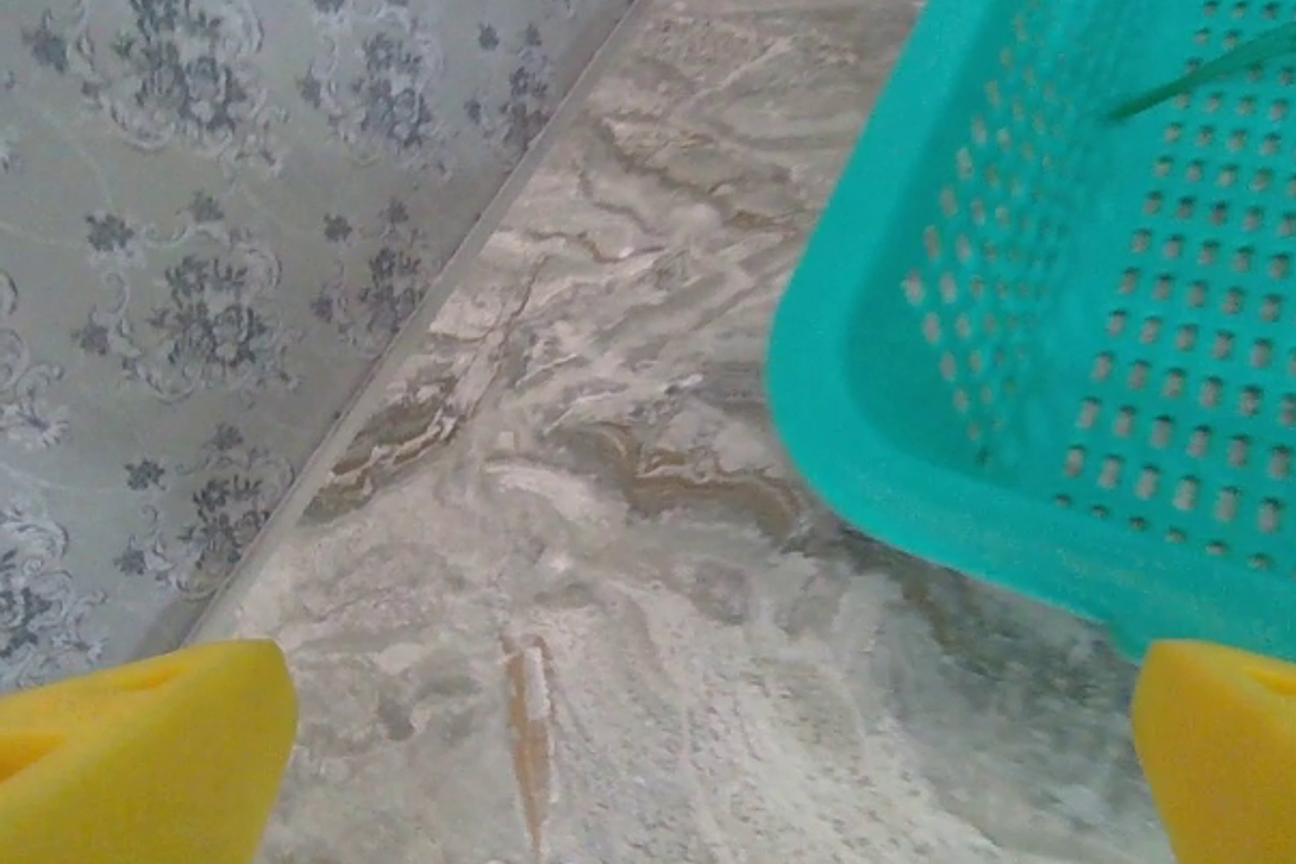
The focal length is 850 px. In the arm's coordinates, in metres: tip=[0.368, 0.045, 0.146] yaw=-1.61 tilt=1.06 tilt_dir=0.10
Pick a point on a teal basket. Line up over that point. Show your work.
Teal basket: pixel (1071, 366)
Spot straight below the gripper: (837, 824)
Offset right in the image: about 0.075 m
Offset up in the image: about 0.110 m
Image right, in the arm's axes = (cos(yaw), sin(yaw)) = (cos(-1.61), sin(-1.61)) = (-0.039, -0.999)
Image up, in the arm's axes = (-sin(yaw), cos(yaw)) = (0.999, -0.039)
Move = offset right * image right + offset up * image up = 0.075 * (-0.039, -0.999) + 0.110 * (0.999, -0.039) = (0.107, -0.079) m
New position = tip + move = (0.368, 0.045) + (0.107, -0.079) = (0.475, -0.034) m
Distance to move = sqrt(0.107^2 + (-0.079)^2) = 0.133 m
Lined up before moving (within 0.02 m)? 0.133 >= 0.02, so no
